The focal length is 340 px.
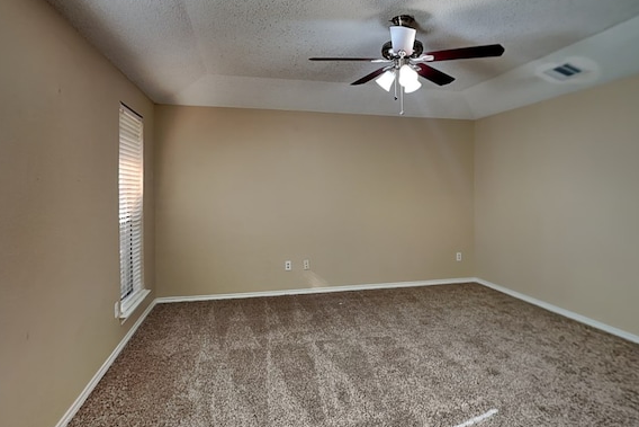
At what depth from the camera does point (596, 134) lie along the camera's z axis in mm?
3093

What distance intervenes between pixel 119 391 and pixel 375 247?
10.1 feet

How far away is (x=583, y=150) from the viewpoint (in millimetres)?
3221

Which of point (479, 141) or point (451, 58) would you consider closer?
point (451, 58)

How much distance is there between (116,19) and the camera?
197 centimetres

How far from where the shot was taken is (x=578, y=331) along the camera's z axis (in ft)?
9.90

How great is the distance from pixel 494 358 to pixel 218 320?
8.06ft

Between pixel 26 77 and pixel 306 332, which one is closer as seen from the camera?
pixel 26 77

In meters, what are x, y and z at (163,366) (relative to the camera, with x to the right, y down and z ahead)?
(-1.13, 1.11, 2.50)

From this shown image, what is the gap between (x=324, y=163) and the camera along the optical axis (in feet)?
13.8

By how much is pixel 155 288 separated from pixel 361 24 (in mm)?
3448

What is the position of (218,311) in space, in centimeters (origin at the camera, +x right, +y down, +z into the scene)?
(-106, 103, 361)

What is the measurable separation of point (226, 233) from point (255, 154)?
999 millimetres

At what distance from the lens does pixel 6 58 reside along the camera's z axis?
1435 millimetres

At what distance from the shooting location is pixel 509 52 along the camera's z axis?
2.72 meters

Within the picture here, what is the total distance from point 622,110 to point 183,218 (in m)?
4.43

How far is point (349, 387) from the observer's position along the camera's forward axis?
2.22 metres

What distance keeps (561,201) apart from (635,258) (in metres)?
0.82

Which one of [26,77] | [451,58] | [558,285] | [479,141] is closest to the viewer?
[26,77]

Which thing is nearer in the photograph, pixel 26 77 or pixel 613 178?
pixel 26 77

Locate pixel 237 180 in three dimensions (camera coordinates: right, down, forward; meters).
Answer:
(-0.97, -0.39, 4.00)

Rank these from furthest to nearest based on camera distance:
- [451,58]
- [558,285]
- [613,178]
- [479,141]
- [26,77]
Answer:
[479,141] > [558,285] > [613,178] > [451,58] > [26,77]

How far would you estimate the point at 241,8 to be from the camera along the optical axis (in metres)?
2.04
